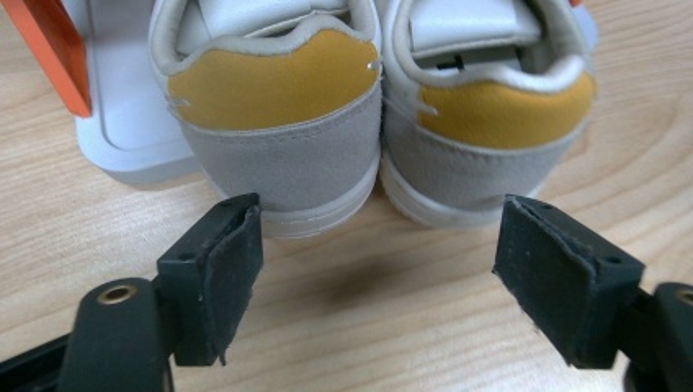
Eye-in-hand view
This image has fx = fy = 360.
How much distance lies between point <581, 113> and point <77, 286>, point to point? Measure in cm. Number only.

17.3

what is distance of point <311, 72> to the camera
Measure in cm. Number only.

6.5

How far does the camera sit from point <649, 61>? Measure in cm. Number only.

18.5

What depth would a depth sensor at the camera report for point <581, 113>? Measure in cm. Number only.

8.7

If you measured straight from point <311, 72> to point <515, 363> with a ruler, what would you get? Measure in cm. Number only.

12.7

